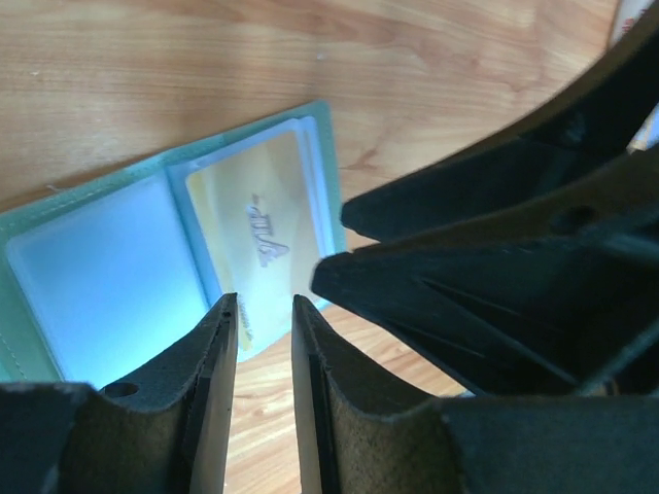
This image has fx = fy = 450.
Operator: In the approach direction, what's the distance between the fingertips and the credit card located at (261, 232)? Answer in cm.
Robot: 4.5
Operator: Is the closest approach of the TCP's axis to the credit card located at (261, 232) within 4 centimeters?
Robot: yes
